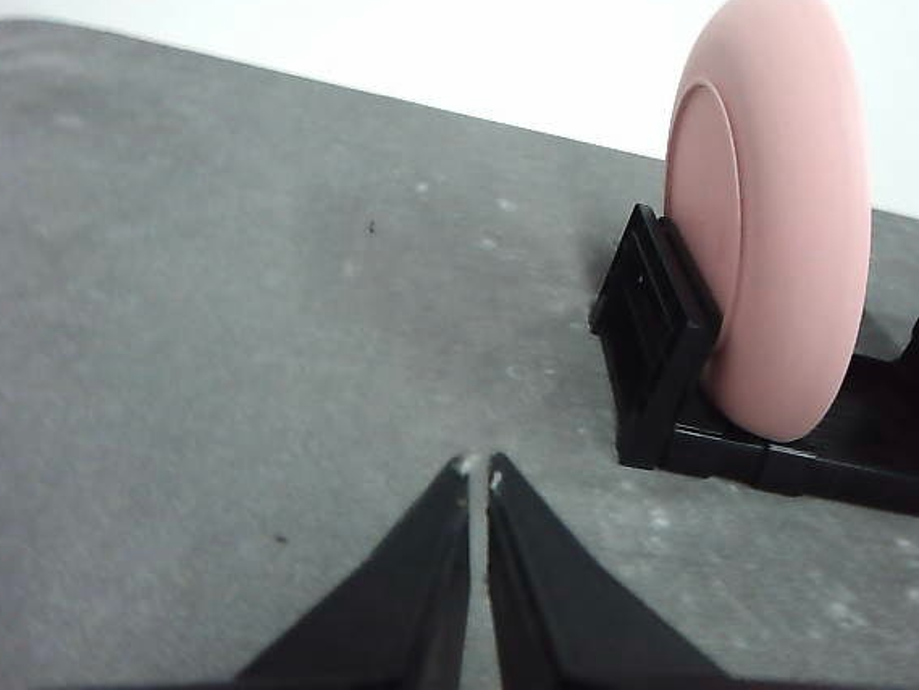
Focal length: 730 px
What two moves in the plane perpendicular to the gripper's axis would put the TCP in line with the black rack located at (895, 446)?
The sideways and vertical offset from the gripper's axis to the black rack located at (895, 446) is 0.219 metres right and 0.137 metres down.

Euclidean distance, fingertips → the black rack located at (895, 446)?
Around 0.349 metres to the black rack located at (895, 446).

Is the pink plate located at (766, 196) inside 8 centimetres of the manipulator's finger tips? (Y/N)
N

